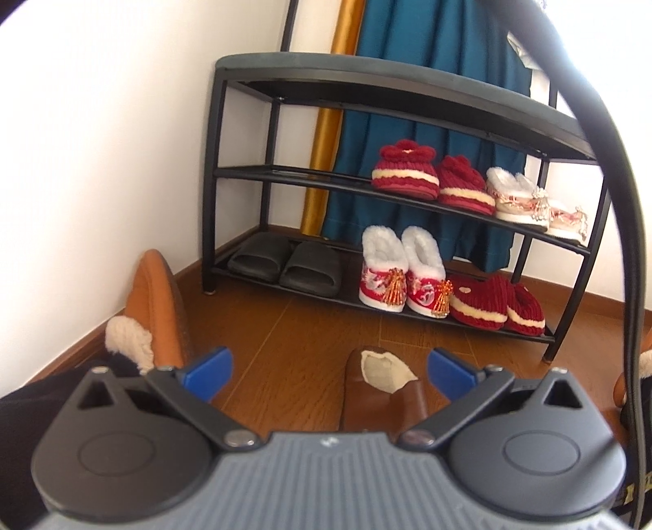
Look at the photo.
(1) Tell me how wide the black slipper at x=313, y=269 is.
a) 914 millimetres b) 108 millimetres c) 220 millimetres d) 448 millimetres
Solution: b
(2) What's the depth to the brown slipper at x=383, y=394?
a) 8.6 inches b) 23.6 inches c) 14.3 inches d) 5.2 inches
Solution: c
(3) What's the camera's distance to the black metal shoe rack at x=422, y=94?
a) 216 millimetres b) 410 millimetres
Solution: b
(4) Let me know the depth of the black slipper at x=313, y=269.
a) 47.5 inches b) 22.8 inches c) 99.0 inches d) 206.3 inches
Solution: b
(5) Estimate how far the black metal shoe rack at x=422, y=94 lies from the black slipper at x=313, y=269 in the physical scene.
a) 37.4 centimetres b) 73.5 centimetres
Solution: a
